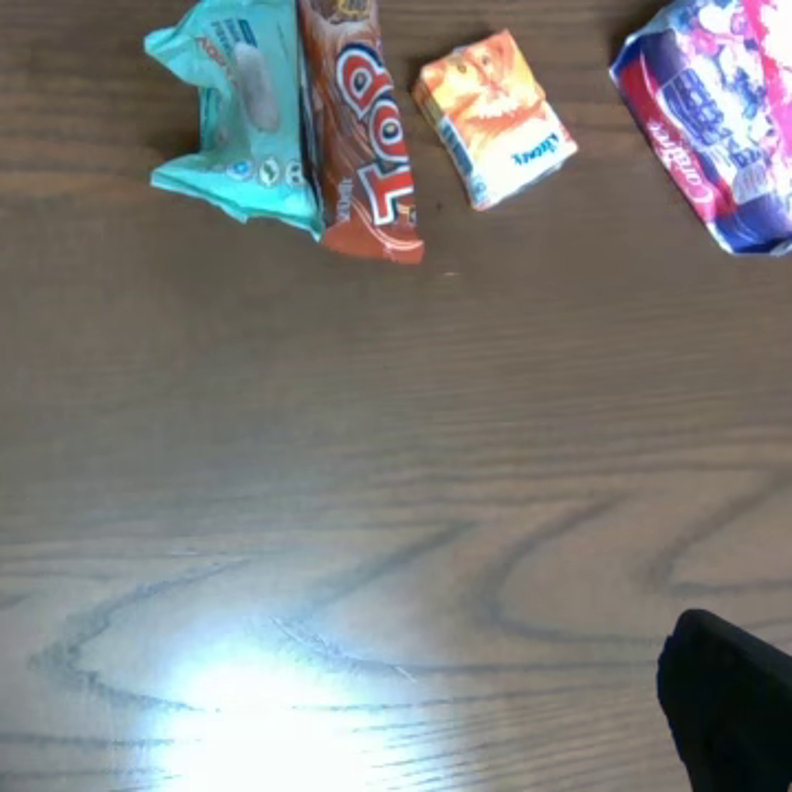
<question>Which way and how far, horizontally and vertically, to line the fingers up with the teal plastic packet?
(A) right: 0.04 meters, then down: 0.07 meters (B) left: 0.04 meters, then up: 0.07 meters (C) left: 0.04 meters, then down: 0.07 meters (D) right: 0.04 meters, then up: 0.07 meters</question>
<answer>(B) left: 0.04 meters, then up: 0.07 meters</answer>
